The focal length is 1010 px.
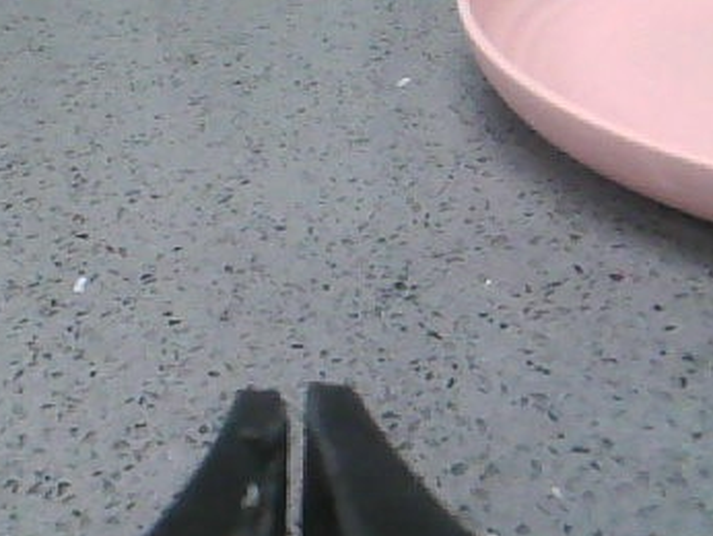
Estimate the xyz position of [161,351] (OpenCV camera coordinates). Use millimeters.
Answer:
(-39, 17, 201)

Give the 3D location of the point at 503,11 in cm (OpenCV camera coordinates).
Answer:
(4.2, -7.3, 29.0)

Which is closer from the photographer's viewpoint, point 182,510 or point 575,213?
point 182,510

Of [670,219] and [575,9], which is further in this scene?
[575,9]

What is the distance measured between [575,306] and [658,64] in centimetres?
11.2

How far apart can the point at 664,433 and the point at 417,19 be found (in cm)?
19.0

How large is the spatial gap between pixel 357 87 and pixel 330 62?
0.061 feet

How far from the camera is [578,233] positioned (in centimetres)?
23.4

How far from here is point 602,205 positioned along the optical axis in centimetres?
24.4

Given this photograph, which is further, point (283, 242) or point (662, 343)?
point (283, 242)

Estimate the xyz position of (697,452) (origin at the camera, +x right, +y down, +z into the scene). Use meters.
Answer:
(0.058, 0.032, 0.182)

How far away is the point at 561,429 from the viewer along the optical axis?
18.6cm

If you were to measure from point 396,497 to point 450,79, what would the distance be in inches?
8.87

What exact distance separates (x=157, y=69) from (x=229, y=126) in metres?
0.046

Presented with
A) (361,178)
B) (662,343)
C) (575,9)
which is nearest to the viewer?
(662,343)

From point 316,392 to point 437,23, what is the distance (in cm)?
24.0

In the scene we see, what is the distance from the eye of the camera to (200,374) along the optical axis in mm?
196

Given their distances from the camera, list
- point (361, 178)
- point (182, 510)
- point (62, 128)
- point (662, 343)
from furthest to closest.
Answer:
point (62, 128)
point (361, 178)
point (662, 343)
point (182, 510)

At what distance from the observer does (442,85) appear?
0.971 ft

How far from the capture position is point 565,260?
226mm

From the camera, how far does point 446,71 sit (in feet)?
0.996

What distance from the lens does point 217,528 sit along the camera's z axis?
0.081 metres

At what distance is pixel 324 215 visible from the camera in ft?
0.789
